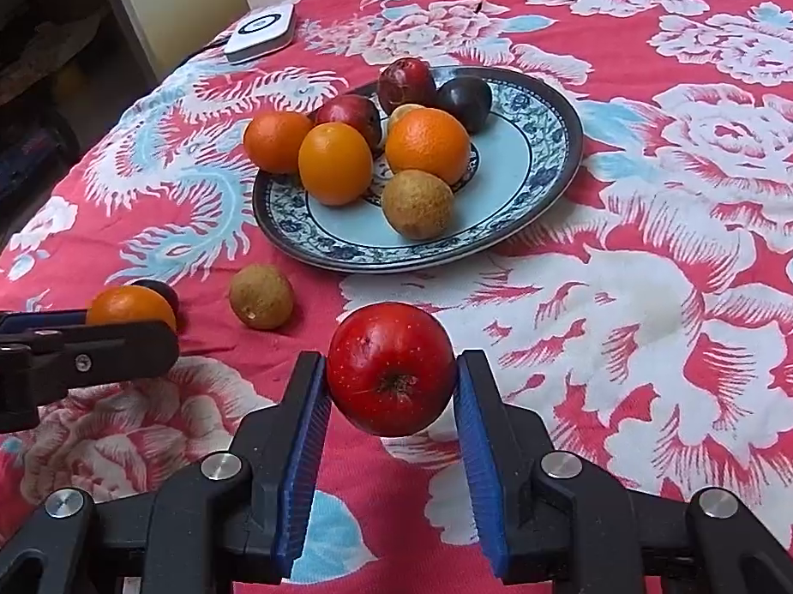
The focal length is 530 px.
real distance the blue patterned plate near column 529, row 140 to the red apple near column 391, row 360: 0.154 metres.
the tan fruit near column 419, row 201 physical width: 0.026 metres.
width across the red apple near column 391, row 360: 0.028 metres.
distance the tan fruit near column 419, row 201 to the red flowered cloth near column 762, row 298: 0.125 metres.
